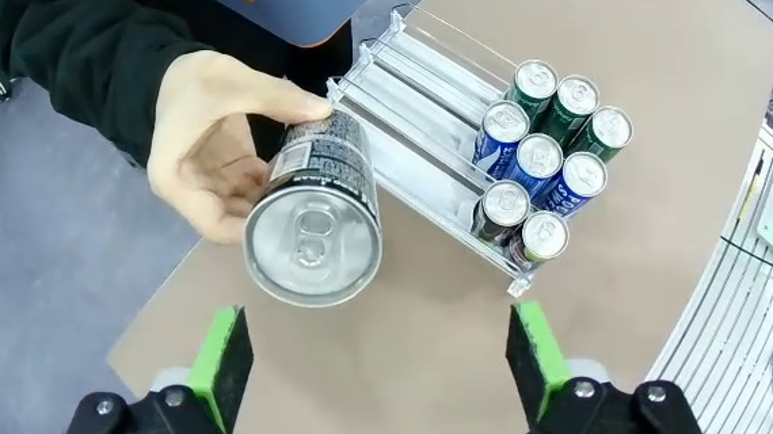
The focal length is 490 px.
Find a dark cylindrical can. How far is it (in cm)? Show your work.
Pixel: (503, 206)
Endpoints: (481, 199), (518, 224)
Apparent size = √((518 - 481)² + (224 - 199)²) = 45 px
True size ≈ 4.8 cm
Distance = focal length · true size / apparent size = 490 · 4.8 / 45 = 52.3 cm
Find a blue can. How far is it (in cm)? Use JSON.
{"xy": [582, 179], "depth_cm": 49.2}
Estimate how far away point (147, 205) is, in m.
1.613
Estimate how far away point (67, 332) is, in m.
1.440
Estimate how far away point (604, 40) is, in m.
0.719
